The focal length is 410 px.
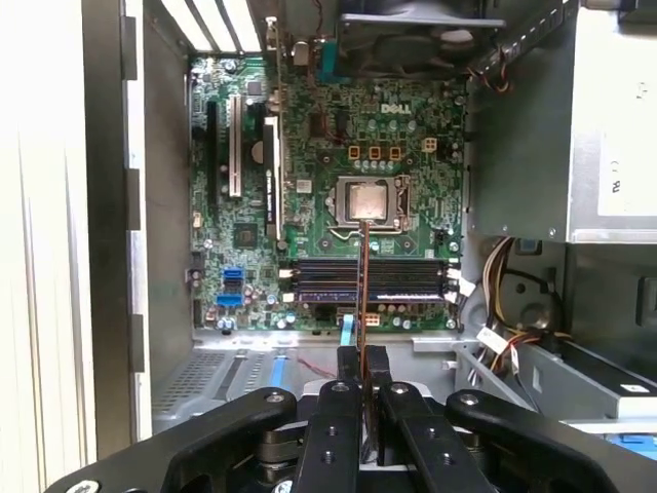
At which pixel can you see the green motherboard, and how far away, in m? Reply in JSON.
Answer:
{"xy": [307, 204], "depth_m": 0.367}

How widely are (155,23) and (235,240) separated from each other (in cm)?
17.7

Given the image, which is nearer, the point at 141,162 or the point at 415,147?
the point at 141,162

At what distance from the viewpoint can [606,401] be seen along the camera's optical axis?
9.84 inches

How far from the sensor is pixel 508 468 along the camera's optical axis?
0.10m

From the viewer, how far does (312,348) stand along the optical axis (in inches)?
15.56

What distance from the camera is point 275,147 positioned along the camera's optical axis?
0.29 metres

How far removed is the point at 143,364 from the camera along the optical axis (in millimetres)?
220

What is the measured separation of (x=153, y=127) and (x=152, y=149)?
1.5cm

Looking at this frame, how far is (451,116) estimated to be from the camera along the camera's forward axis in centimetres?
36.5

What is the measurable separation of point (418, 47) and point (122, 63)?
6.86 inches

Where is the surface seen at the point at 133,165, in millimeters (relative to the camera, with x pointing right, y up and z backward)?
(-102, 44, -211)

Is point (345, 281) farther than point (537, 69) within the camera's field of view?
Yes

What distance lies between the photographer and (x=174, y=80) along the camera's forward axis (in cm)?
32.6

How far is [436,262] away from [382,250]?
51 mm

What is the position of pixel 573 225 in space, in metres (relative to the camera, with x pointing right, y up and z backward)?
(0.141, 0.015, -0.232)

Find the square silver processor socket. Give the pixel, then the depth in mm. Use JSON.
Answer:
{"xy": [369, 200], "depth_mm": 364}

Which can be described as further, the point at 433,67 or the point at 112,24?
the point at 433,67

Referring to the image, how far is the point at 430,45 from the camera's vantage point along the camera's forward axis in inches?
10.00
